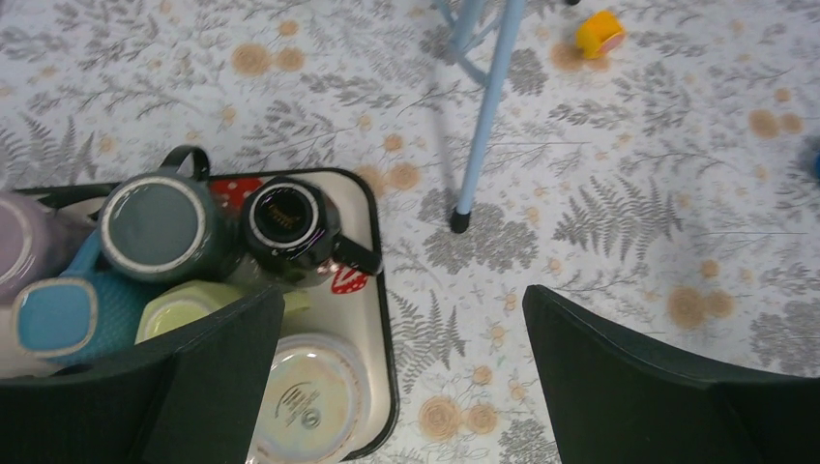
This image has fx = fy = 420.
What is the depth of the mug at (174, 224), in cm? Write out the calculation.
True size ≈ 8.3 cm
Endpoints: (105, 255), (217, 206)
Size in pixels = √((217 - 105)² + (255 - 206)²) = 122 px
Depth = focal length · true size / size in pixels = 420 · 8.3 / 122 = 28.6 cm
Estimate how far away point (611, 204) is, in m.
0.456
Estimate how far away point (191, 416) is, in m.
0.086
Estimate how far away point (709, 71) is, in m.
0.514
